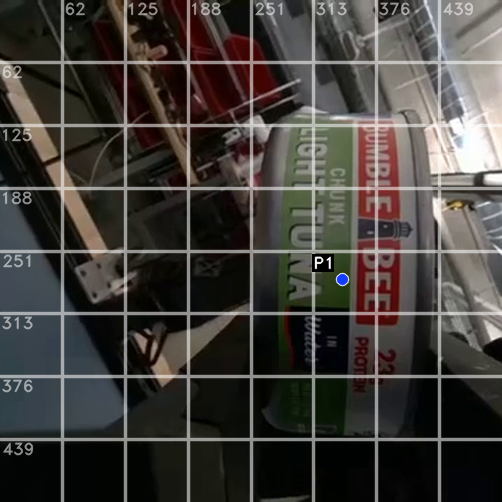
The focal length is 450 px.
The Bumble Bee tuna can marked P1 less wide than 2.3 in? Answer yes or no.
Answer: Yes
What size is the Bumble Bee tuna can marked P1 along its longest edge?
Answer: About 2.7 in
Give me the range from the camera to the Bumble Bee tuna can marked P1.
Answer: About 3.3 in
